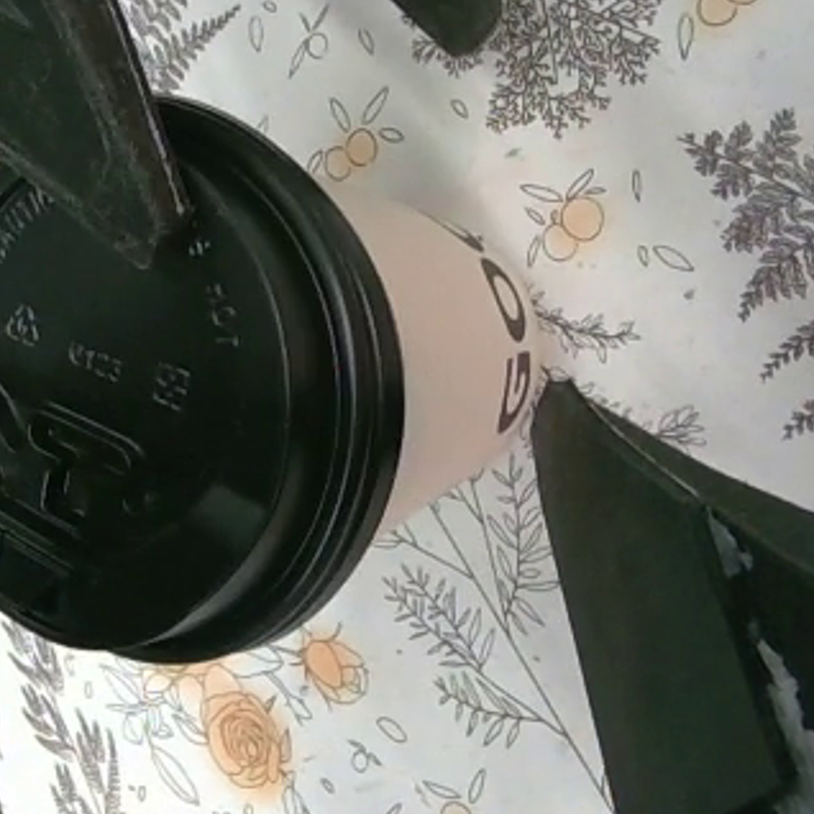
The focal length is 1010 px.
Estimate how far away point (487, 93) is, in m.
0.242
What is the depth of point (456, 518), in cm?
24.6
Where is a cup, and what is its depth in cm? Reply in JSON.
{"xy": [206, 421], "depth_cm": 14.1}
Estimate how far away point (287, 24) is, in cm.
27.5
